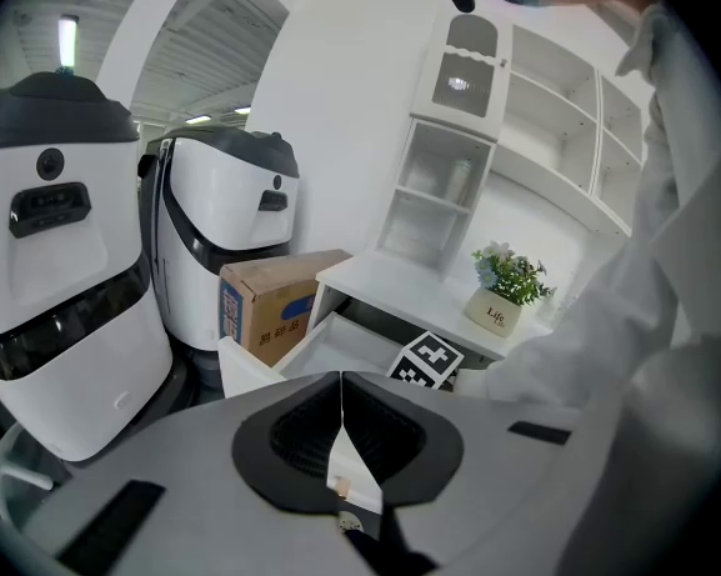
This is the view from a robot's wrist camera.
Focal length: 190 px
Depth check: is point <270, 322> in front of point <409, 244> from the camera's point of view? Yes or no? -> yes
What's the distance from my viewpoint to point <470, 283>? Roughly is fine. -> From the lens, point <470, 283> is about 807 mm away.
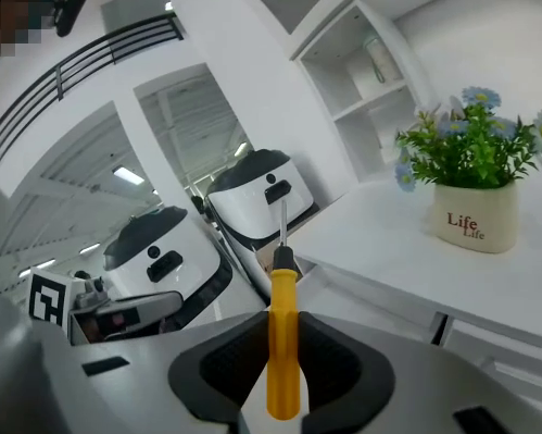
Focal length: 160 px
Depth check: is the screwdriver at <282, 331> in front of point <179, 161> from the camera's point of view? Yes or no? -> yes
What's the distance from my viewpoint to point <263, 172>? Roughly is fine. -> From the lens, point <263, 172> is about 826 mm away.
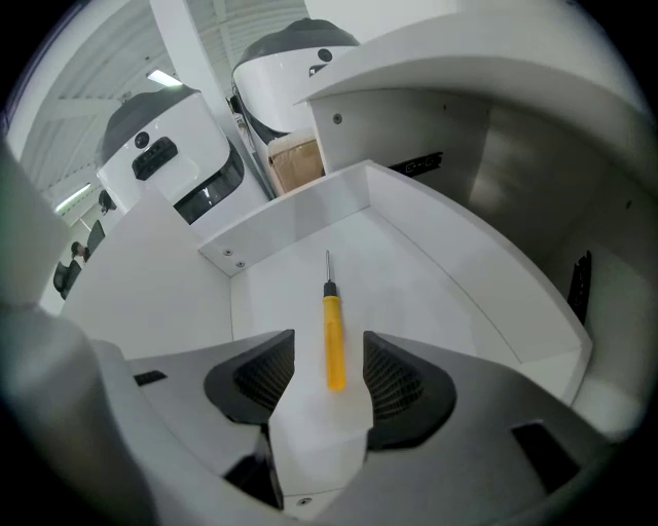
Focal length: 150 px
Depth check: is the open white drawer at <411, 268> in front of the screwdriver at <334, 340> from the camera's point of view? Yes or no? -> no
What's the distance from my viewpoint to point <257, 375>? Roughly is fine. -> From the lens, point <257, 375> is about 65 mm away.
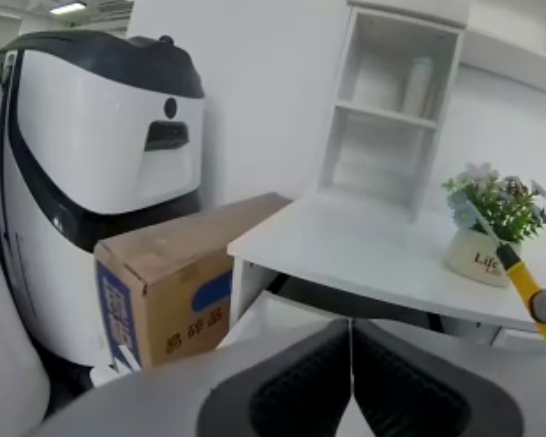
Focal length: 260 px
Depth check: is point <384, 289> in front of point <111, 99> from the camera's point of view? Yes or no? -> yes
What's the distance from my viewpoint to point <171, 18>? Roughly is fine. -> From the lens, point <171, 18> is about 1003 mm away.
